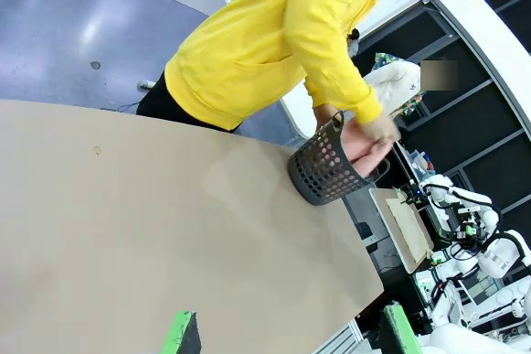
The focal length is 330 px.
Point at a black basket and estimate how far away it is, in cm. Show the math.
Pixel: (322, 173)
Edges: (312, 136), (339, 197)
Size in pixels = √((339 − 312)² + (197 − 136)²) = 67 px
Physical size ≈ 19.9 cm
Depth = focal length × physical size / size in pixels = 330 × 19.9 / 67 = 98.0 cm
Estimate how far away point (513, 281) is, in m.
3.51
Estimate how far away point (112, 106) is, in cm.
167.8
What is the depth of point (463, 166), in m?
3.99
